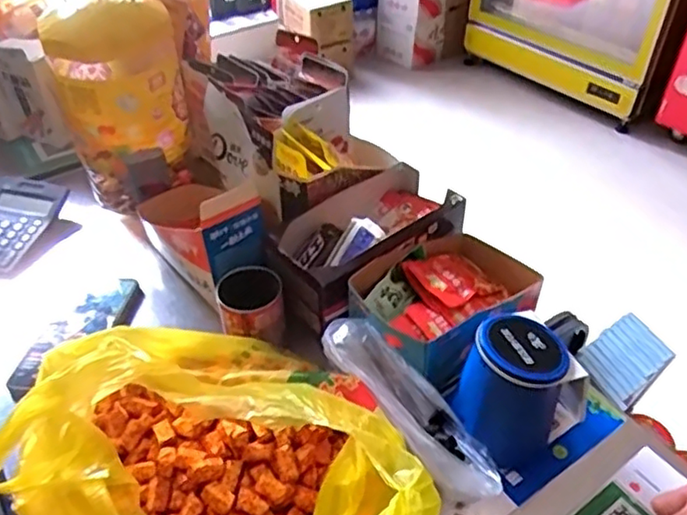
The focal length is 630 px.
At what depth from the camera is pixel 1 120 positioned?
84.0 centimetres

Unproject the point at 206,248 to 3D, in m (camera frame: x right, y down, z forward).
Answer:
(-0.132, -0.009, 0.606)

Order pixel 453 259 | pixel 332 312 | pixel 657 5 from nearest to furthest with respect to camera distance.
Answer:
pixel 332 312 < pixel 453 259 < pixel 657 5

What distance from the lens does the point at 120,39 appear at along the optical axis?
0.65 m

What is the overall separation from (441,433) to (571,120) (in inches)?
81.99

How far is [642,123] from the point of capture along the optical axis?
7.566 ft

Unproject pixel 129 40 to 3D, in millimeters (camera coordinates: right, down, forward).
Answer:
(-225, -230, 663)

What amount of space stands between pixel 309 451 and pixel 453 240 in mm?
303

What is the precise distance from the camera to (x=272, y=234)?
65.1 centimetres

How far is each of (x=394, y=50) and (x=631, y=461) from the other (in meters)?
2.11

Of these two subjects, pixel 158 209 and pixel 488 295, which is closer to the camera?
pixel 488 295

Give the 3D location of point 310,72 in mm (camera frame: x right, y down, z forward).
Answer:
(-41, -232, 787)

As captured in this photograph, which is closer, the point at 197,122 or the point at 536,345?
the point at 536,345

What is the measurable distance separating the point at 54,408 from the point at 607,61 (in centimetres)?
226.6

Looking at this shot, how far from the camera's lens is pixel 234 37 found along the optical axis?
7.461ft

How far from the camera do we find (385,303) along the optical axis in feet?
2.04

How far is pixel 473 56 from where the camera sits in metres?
2.48

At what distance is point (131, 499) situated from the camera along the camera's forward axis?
17.89 inches

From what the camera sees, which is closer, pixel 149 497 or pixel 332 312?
pixel 149 497

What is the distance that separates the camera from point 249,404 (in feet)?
1.44

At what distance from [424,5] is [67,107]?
1.92 meters

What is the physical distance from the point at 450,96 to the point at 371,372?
2.13 metres

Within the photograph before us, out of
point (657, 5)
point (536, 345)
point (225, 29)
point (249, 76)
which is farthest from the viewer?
point (225, 29)
